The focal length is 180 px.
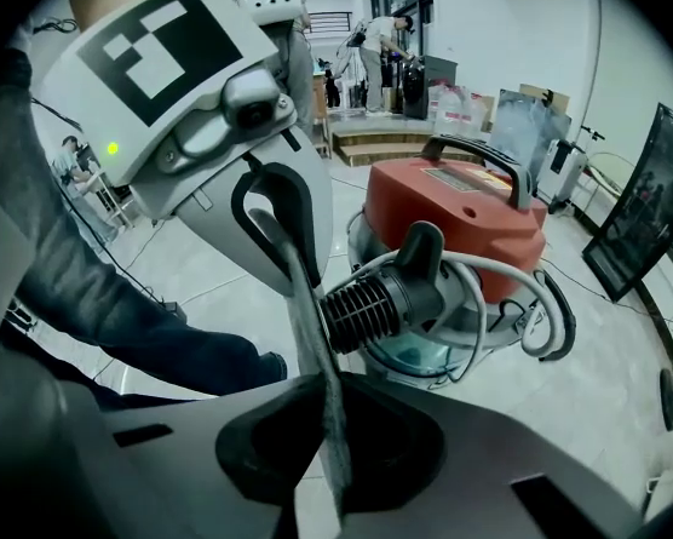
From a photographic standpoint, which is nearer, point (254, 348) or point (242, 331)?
point (254, 348)

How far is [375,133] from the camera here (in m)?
1.541

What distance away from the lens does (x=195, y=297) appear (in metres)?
0.657

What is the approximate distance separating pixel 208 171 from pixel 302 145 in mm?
59

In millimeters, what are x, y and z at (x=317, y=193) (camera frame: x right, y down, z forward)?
(-13, -53, 121)

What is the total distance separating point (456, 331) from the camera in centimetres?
16.2

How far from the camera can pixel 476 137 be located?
1.641m

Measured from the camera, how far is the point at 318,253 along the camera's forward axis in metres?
0.135

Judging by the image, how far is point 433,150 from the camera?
0.652ft

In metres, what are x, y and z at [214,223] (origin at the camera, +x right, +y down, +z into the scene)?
(-0.069, -0.027, 0.092)

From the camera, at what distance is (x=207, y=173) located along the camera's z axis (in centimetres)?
8.1

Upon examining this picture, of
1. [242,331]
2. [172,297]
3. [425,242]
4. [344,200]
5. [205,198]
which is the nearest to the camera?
[205,198]

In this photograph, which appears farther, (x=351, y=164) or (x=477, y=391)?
(x=351, y=164)

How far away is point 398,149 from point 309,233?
70.29 inches

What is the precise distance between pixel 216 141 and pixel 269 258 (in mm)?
76

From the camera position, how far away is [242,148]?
8.7 cm

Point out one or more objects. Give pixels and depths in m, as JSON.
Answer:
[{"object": "inlet", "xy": [368, 310], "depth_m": 0.125}]

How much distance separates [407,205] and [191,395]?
2.480 feet
